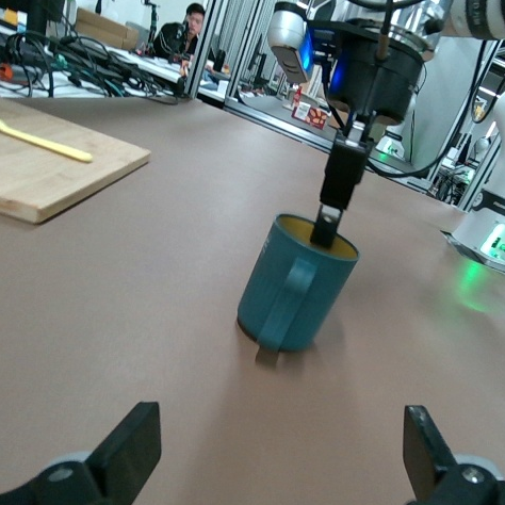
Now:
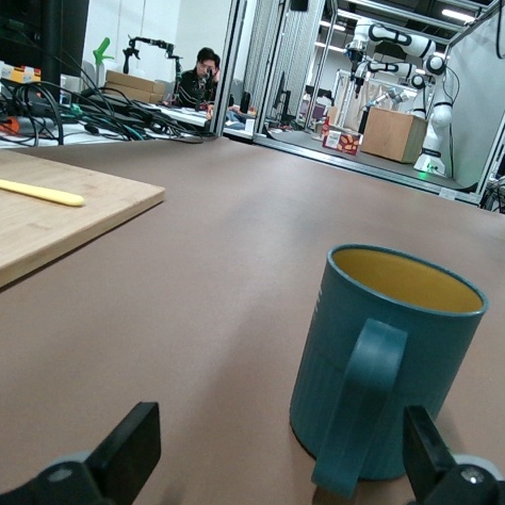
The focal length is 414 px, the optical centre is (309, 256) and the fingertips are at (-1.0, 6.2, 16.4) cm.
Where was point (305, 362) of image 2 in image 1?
[253, 280]
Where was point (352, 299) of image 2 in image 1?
[287, 246]
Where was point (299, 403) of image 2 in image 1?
[248, 301]
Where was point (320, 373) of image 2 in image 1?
[264, 286]
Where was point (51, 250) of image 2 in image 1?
[75, 196]
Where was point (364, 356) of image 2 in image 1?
[294, 277]
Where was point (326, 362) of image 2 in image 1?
[268, 281]
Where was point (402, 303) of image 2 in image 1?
[315, 250]
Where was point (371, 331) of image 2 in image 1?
[298, 265]
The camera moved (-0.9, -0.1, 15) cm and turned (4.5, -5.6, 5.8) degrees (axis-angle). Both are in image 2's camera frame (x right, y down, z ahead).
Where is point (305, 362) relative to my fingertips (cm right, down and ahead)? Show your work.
Same point in image 1: (253, 280)
Lens distortion: small
Corrected for the turn = (253, 280) rotated by (-4.5, 5.6, -5.8) degrees = (298, 316)
Shift in y = 316 − 362 = -46 px
Pixels from centre = 316 − 256 = 60 px
Depth = (focal length × move down − pixels from centre × move ahead) ÷ shift = (414 × (-0.1) − 60 × 15) ÷ (-46) = (-41.4 − 900) ÷ (-46) = -941.4 ÷ (-46) = 20.5 cm
Right of the camera = (x − centre x) × depth ÷ focal length = (305 − 309) × 20.5 ÷ 414 = -0.2 cm
Down from the camera = (y − centre y) × depth ÷ focal length = (362 − 256) × 20.5 ÷ 414 = 5.2 cm
Offset = (right, down, depth) − fingertips = (-0.2, 5.2, 20.5) − (-1.0, 6.2, 16.4) = (0.8, -1.0, 4.1) cm
Between the fingers? no
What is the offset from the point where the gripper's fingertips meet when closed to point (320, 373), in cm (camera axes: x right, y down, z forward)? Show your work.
Same point in image 1: (264, 286)
Lens distortion: small
Corrected for the turn = (264, 286) rotated by (-4.5, 5.6, -5.8) degrees = (309, 321)
Shift in y = 321 − 373 = -52 px
Pixels from centre = 321 − 256 = 65 px
Depth = (focal length × move down − pixels from centre × move ahead) ÷ shift = (414 × (-0.1) − 65 × 15) ÷ (-52) = (-41.4 − 975) ÷ (-52) = -1016.4 ÷ (-52) = 19.5 cm
Right of the camera = (x − centre x) × depth ÷ focal length = (320 − 309) × 19.5 ÷ 414 = 0.5 cm
Down from the camera = (y − centre y) × depth ÷ focal length = (373 − 256) × 19.5 ÷ 414 = 5.5 cm
Offset = (right, down, depth) − fingertips = (0.5, 5.5, 19.5) − (-1.0, 6.2, 16.4) = (1.5, -0.7, 3.1) cm
Between the fingers? no
